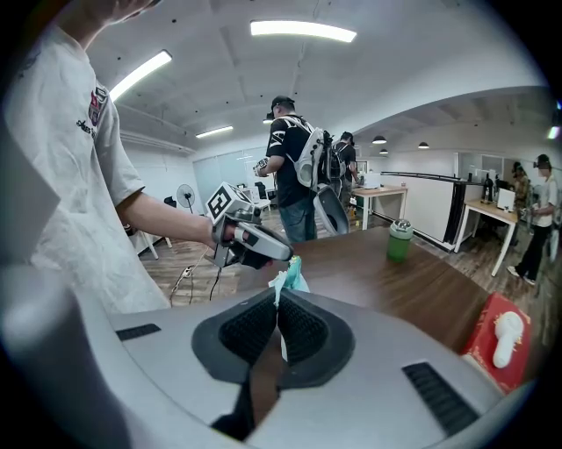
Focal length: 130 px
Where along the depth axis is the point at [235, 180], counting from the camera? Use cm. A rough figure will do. 543 cm
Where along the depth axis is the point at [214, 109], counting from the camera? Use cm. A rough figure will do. 344 cm
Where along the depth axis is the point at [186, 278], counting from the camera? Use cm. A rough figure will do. 163 cm
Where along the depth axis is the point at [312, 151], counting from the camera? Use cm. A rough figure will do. 76 cm
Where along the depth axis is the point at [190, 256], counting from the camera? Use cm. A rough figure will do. 226 cm
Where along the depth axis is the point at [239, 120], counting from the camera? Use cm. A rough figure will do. 437 cm
